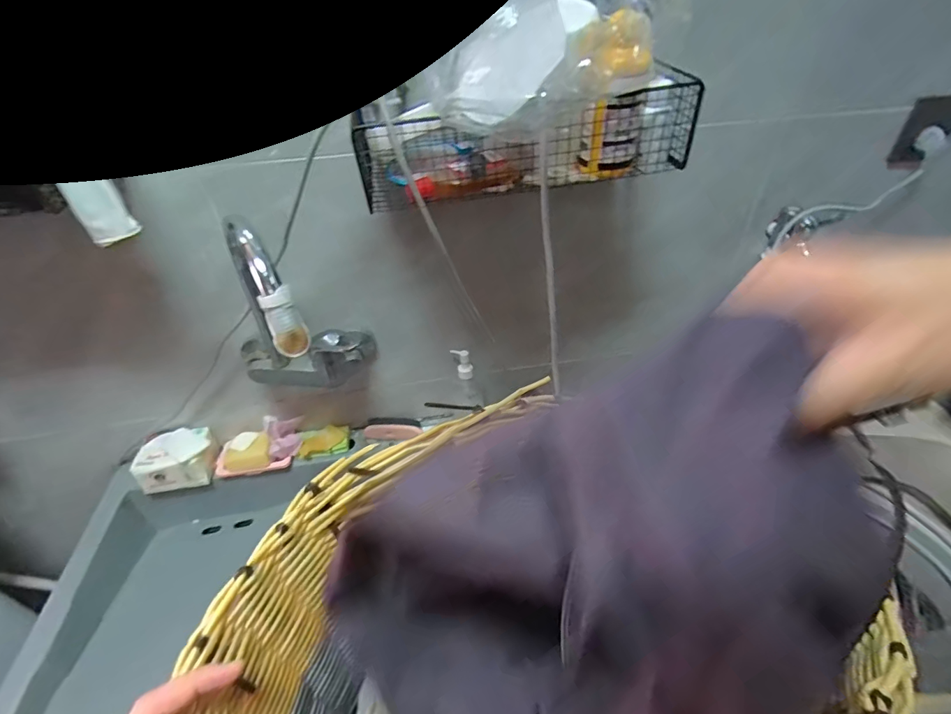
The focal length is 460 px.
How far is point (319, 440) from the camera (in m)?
0.829
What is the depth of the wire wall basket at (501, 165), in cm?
45.0
